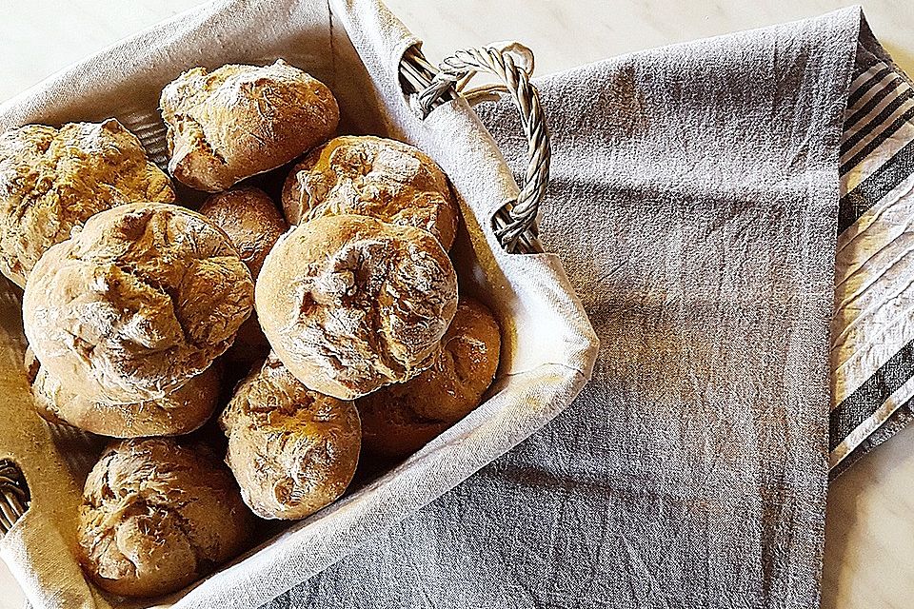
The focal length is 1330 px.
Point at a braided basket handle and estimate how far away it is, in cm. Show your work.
Position in the image: (532, 125)
Edge pixels: (469, 49), (542, 250)
Size in pixels = √((542 − 469)² + (250 − 49)²) = 214 px
Physical size ≈ 9.5 cm
Distance = focal length × physical size ÷ size in pixels = 1330 × 9.5 ÷ 214 = 59.0 cm
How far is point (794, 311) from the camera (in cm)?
76.3
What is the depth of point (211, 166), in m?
0.632
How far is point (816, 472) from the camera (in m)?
0.737
